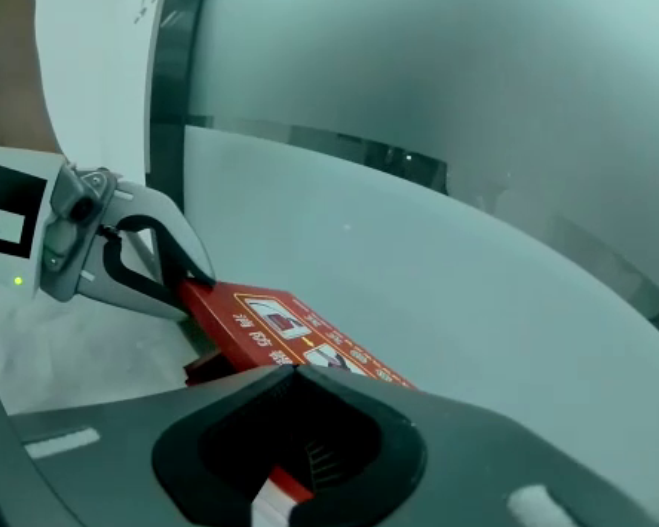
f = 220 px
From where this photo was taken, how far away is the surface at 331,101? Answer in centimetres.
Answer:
Around 33.5 centimetres.
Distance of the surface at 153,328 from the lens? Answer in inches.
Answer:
About 30.2 inches.
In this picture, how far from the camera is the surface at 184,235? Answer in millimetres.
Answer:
I'd estimate 146 millimetres.
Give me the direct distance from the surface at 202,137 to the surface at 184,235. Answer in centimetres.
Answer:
Roughly 60.1 centimetres.
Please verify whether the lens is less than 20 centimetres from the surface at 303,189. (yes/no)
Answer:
No
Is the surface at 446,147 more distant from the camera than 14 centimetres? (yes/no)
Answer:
Yes
